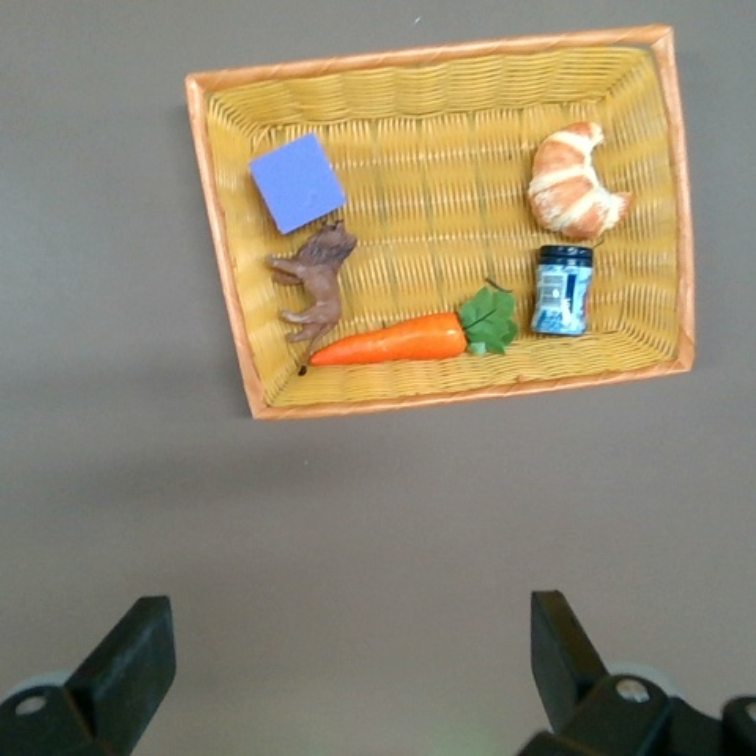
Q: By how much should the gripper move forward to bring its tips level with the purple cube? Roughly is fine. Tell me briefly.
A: About 34 centimeters, forward only.
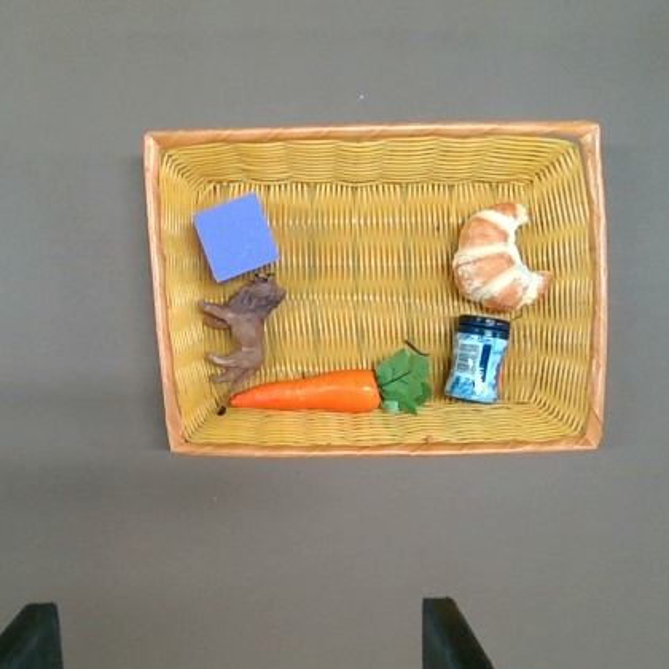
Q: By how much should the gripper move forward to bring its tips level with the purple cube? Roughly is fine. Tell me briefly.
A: About 39 centimeters, forward only.
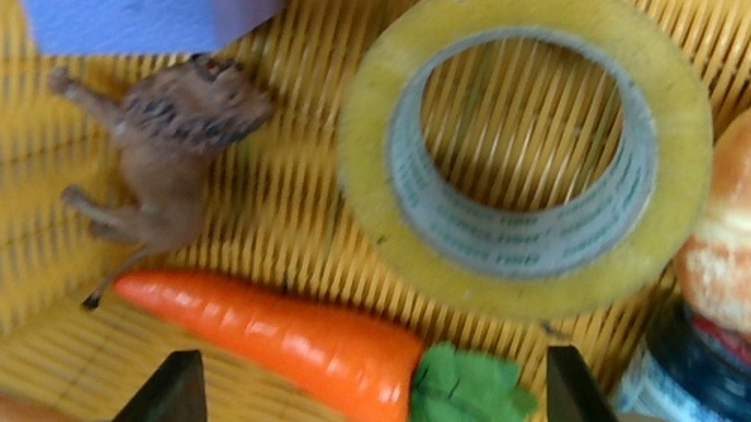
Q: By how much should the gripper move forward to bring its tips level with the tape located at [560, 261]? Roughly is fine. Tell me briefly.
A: About 3 centimeters, forward only.
